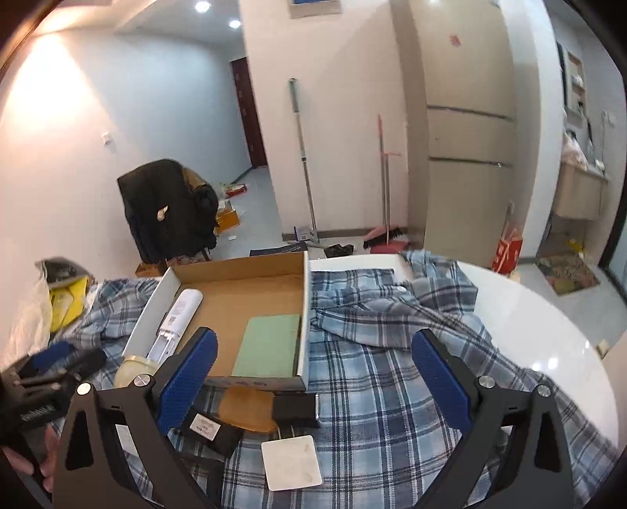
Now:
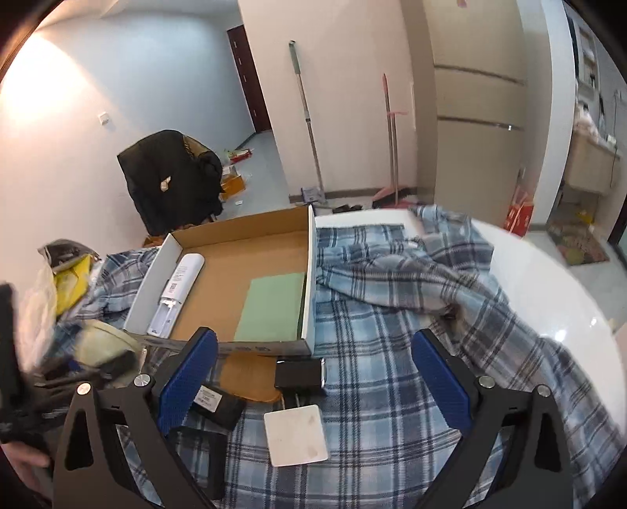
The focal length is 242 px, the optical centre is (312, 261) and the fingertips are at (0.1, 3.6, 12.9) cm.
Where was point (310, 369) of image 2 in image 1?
[305, 403]
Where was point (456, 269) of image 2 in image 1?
[441, 311]
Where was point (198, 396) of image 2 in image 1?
[196, 423]
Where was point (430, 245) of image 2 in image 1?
[418, 289]
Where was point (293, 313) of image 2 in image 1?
[289, 351]
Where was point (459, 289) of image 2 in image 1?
[443, 330]
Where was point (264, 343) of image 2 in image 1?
[261, 378]
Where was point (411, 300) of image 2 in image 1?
[398, 340]
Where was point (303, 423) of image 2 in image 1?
[299, 450]
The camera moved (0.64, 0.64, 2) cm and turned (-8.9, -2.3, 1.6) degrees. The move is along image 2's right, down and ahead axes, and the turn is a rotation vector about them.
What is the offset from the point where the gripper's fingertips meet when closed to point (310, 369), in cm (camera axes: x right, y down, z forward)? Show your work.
Same point in image 1: (305, 403)
Lens distortion: too large to triangulate
Estimated depth: about 18.1 cm
Right of the camera: about -0.2 cm
Down from the camera: about 8.8 cm
From the fingertips = (right, down, depth) - fingertips = (-0.2, 8.8, 18.1) - (0.1, 3.6, 12.9) = (-0.3, 5.2, 5.2) cm
Between the fingers? no
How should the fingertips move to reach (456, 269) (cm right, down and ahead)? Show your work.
Same point in image 1: (441, 311)
Lens distortion: too large to triangulate
Estimated depth: about 22.8 cm
Right of the camera: about 15.6 cm
Down from the camera: about 0.8 cm
From the fingertips = (right, down, depth) - fingertips = (15.6, 0.8, 22.8) - (0.1, 3.6, 12.9) = (15.5, -2.8, 9.9) cm
Between the fingers? no
